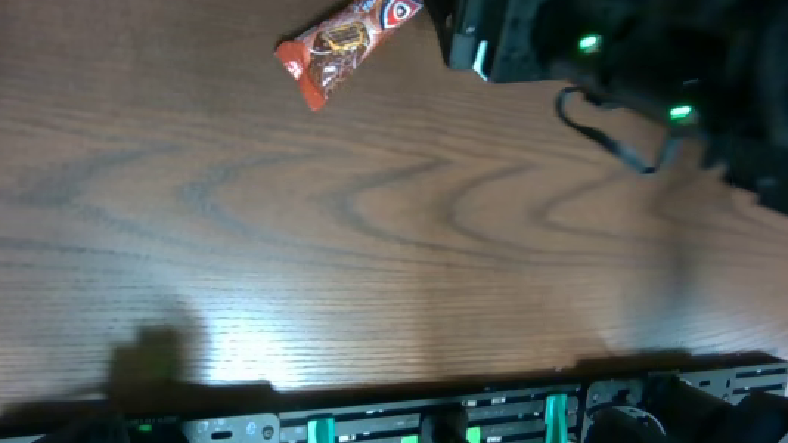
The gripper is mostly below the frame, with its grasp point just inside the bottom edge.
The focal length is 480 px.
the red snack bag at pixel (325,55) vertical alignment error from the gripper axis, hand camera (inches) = 2.2 up
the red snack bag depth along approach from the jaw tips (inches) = 12.2
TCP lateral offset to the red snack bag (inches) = 0.9 left
